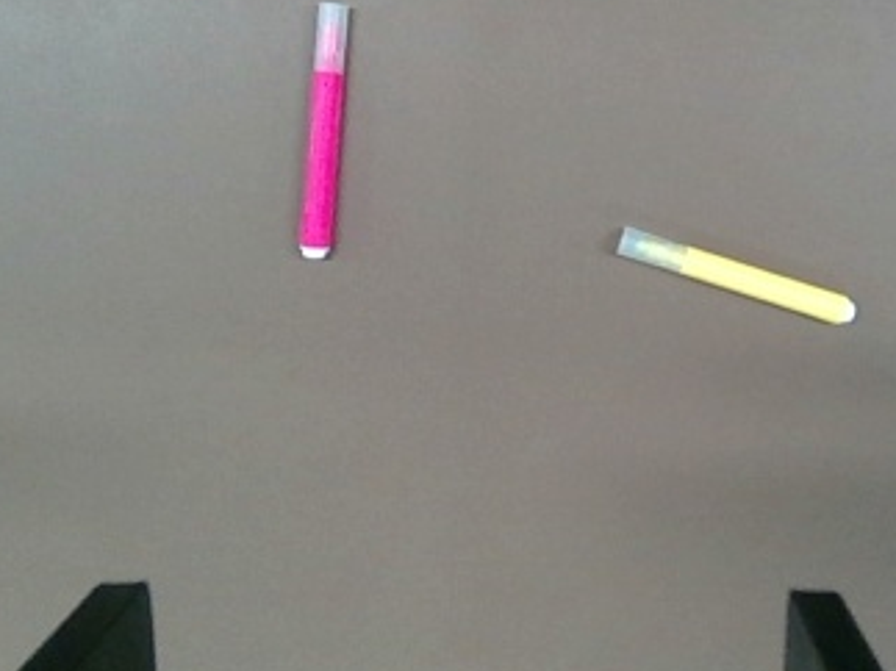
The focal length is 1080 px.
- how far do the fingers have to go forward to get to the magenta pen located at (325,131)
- Approx. 0.405 metres.
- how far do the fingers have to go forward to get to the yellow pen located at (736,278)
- Approx. 0.413 metres.
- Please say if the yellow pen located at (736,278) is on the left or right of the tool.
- Right.
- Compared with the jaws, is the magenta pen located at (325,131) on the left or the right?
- Left.
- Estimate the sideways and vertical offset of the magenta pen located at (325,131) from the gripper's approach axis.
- Left: 0.104 metres, up: 0.062 metres.
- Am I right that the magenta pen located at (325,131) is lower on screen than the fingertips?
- No.
